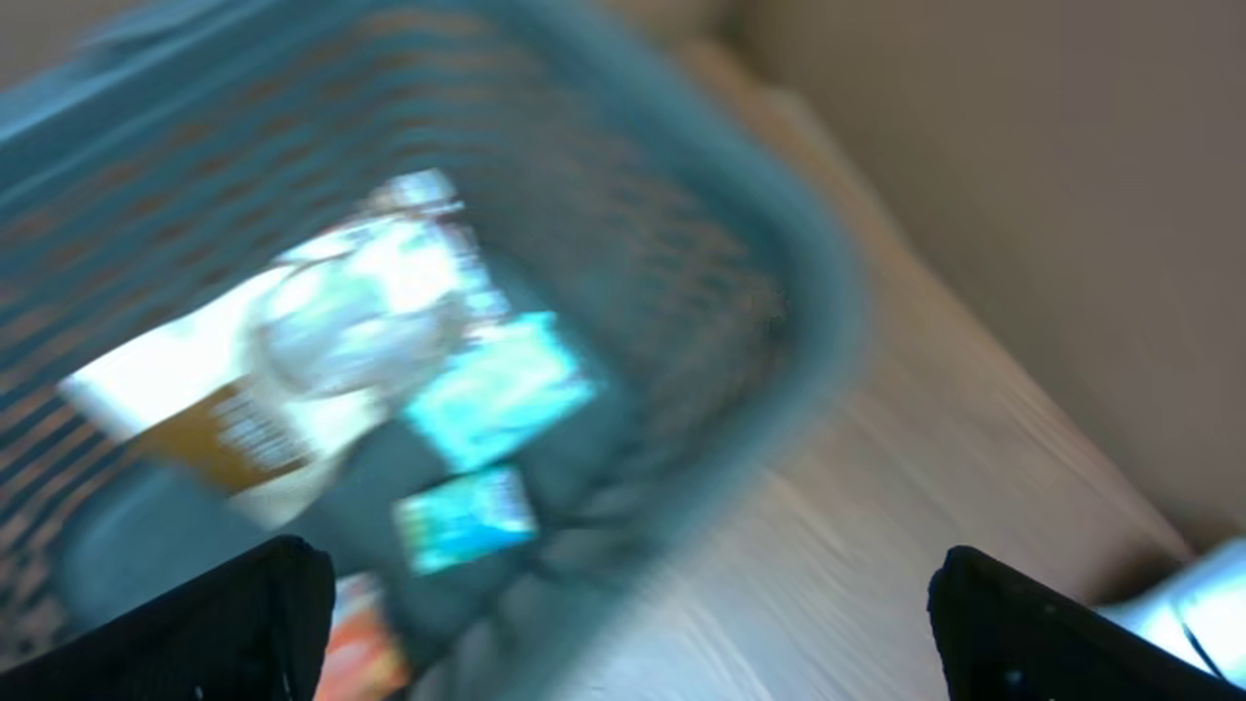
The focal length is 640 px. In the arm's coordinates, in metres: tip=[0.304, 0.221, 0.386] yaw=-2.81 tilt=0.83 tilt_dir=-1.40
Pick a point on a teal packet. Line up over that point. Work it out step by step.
Teal packet: pixel (460, 522)
Where the gripper would land: (526, 585)
Error right in the image ≈ -0.046 m
Error up in the image ≈ 0.037 m
Image right, in the arm's axes = (cos(yaw), sin(yaw)) = (cos(-2.81), sin(-2.81)) = (-0.946, -0.326)
Image up, in the arm's axes = (-sin(yaw), cos(yaw)) = (0.326, -0.946)
Move = error right · image right + error up · image up = -0.046 · (-0.946, -0.326) + 0.037 · (0.326, -0.946) = (0.056, -0.020) m
Goal = tip + move = (0.304, 0.221) + (0.056, -0.020) = (0.360, 0.201) m
Distance to move = √(0.056² + (-0.020)²) = 0.059 m
Already lined up (within 0.02 m)? 0.059 ≥ 0.02, so no
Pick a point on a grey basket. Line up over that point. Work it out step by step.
Grey basket: pixel (236, 113)
Where the gripper would land: (526, 585)
Error right in the image ≈ -0.154 m
Error up in the image ≈ 0.200 m
Image right, in the arm's axes = (cos(yaw), sin(yaw)) = (cos(-2.81), sin(-2.81)) = (-0.946, -0.326)
Image up, in the arm's axes = (-sin(yaw), cos(yaw)) = (0.326, -0.946)
Move = error right · image right + error up · image up = -0.154 · (-0.946, -0.326) + 0.200 · (0.326, -0.946) = (0.211, -0.139) m
Goal = tip + move = (0.304, 0.221) + (0.211, -0.139) = (0.515, 0.082) m
Distance to move = √(0.211² + (-0.139)²) = 0.253 m
Already lined up (within 0.02 m)? 0.253 ≥ 0.02, so no
